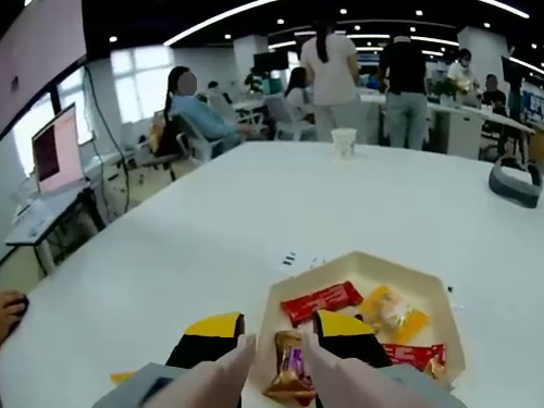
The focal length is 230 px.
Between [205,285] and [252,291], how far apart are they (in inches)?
2.80

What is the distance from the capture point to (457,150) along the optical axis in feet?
5.93

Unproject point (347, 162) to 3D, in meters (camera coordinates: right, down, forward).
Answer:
(0.212, -0.117, 0.616)

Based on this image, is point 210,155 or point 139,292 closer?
point 139,292

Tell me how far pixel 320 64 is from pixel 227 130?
85.3 centimetres

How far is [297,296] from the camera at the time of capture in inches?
9.59

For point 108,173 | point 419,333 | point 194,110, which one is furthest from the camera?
point 108,173

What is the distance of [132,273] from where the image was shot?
33.3 cm

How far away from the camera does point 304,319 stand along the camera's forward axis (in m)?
0.22

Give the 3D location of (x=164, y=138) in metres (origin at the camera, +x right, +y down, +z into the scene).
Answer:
(-1.138, -0.692, 2.189)

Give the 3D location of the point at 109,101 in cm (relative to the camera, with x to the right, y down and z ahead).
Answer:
(-322.4, -201.9, 338.2)

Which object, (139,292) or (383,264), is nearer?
(383,264)

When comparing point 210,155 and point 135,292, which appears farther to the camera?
point 210,155

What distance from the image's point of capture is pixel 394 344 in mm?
164

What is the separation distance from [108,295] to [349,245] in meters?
0.40

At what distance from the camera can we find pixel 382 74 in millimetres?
1650

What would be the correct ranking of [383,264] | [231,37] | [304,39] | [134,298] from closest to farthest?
[383,264] < [134,298] < [304,39] < [231,37]

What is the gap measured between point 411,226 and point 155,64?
5583 mm

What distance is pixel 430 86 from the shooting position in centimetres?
203.7

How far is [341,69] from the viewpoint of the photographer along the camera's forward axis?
1.38m

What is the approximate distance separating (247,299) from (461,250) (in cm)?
32.7

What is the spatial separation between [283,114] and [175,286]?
1.89 m

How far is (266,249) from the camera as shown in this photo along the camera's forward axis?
1.151 feet
